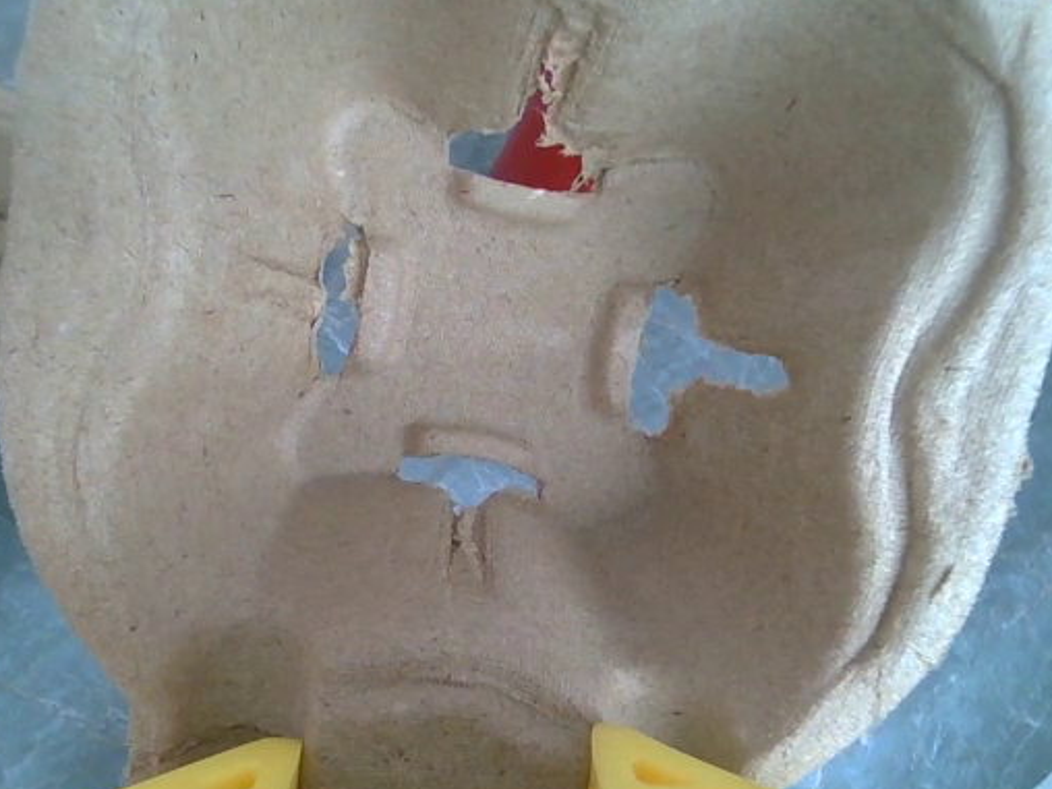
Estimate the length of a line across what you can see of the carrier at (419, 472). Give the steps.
Physical size ≈ 10.7 cm
Opposite edges: (7, 472), (1021, 472)
Size in pixels = 1021 − 7 = 1014 px
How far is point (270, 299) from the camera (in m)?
0.105
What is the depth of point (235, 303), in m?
0.100
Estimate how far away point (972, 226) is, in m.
0.081
